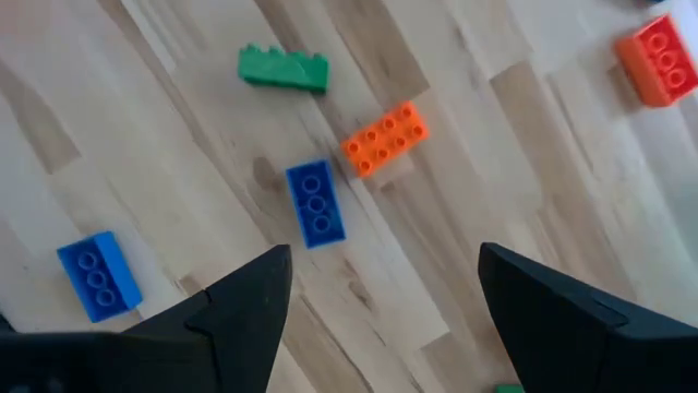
- From the viewpoint of someone looking back toward the camera, is the blue block at (95,266) on their left or right? Format: JSON
- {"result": "right"}
- Reading the scene right to left like a line of text, which comes first, the orange-red block at (398,131) or the blue block at (95,266)? Format: JSON
- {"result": "the orange-red block"}
- If a flashlight at the orange-red block at (398,131) were aimed straight at the green block at (277,69), which way across the photo would its beam point, right or left? Format: JSON
- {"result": "left"}
